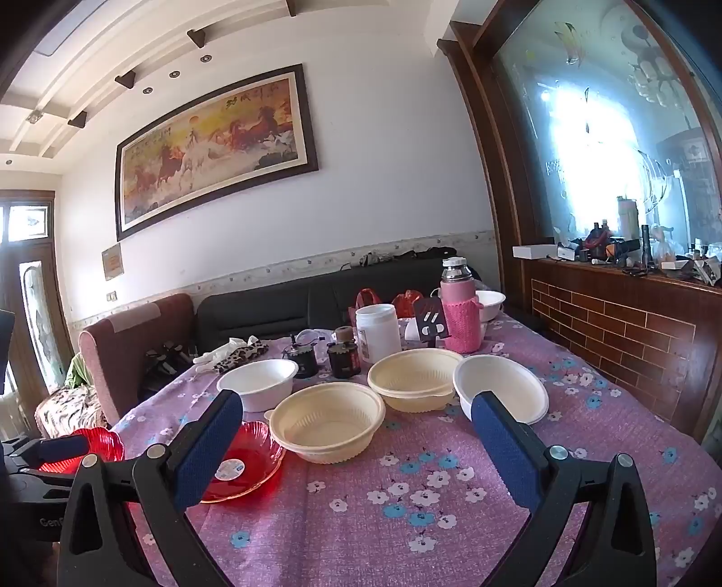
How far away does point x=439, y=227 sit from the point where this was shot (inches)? 71.5
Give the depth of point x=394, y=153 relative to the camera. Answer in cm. 169.4
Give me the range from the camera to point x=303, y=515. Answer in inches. 8.5
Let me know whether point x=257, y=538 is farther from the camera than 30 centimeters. No.
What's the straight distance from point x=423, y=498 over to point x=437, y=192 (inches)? 75.3
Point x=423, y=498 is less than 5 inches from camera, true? No.
